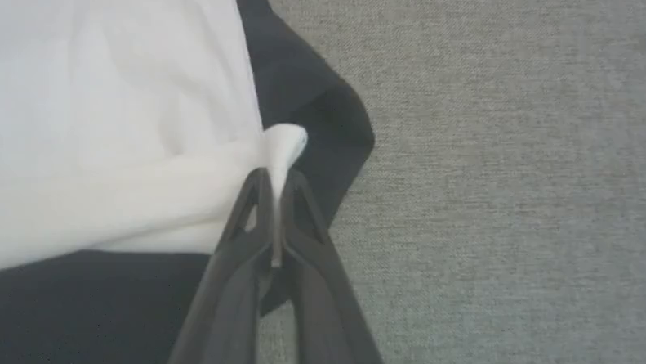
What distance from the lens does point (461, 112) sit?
0.163 m

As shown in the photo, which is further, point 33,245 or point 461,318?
point 461,318

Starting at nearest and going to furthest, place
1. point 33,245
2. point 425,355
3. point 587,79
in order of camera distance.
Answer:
point 33,245 → point 425,355 → point 587,79

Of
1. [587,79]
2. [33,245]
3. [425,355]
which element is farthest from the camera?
[587,79]

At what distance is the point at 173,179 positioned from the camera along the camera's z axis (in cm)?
12.3

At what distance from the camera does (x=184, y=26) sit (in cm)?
13.3

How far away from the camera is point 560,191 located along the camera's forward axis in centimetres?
16.3

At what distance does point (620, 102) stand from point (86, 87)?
0.202m

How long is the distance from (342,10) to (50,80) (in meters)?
0.116

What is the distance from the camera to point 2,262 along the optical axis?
0.118 m

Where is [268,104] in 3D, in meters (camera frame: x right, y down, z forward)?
(-0.018, -0.026, 0.134)

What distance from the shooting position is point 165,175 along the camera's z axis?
12.4 cm

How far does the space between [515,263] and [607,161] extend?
0.054 metres

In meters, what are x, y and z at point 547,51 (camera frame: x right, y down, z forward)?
(0.089, -0.053, 0.171)

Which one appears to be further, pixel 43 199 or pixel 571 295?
pixel 571 295

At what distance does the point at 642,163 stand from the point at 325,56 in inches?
4.96

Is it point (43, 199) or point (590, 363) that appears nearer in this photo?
point (43, 199)

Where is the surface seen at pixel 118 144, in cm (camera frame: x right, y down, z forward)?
(-6.9, -1.2, 12.7)

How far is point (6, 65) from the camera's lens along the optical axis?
125mm

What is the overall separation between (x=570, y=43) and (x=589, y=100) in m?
0.024

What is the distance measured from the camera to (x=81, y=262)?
0.403 ft

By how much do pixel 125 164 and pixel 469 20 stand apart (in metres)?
0.145

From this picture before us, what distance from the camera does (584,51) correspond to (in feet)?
0.566
